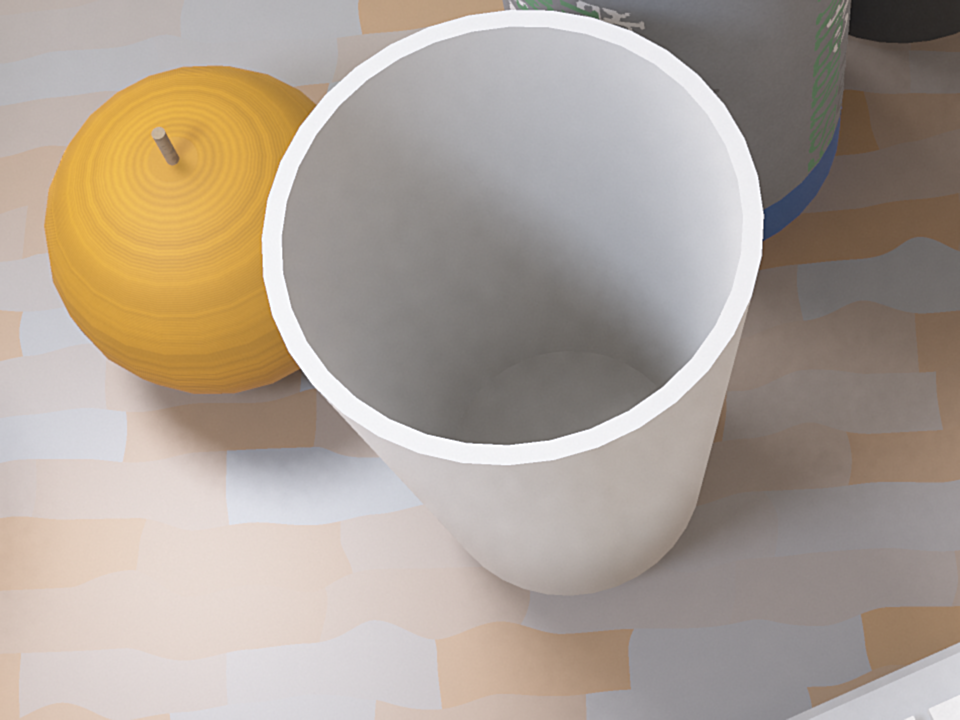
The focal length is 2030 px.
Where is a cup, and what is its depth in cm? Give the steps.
Location: (524, 283)
Edge pixels: (355, 68), (709, 450)
Apparent span = √((709 − 355)² + (450 − 68)²) = 521 px
True span ≈ 9.0 cm
Distance from the camera = focal length × true span / apparent span = 2030 × 9.0 / 521 = 35.1 cm
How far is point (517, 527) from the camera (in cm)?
33.6
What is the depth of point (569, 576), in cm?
37.8
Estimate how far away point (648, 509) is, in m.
0.35
